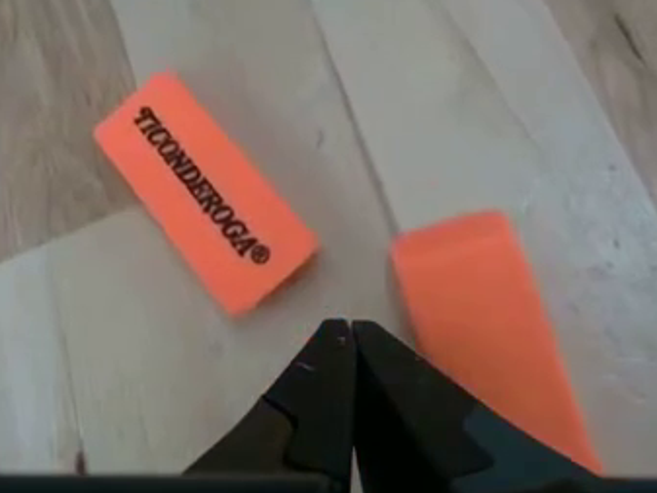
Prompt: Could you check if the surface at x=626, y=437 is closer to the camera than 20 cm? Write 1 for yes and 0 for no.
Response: 1

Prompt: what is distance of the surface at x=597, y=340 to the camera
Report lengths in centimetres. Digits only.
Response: 11.3

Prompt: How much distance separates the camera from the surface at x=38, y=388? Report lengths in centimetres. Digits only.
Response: 13.1

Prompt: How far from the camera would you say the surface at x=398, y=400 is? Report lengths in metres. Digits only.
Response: 0.076

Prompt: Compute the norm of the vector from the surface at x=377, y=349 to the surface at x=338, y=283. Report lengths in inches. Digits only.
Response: 1.3

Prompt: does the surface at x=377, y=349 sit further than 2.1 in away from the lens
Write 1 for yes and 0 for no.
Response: 1

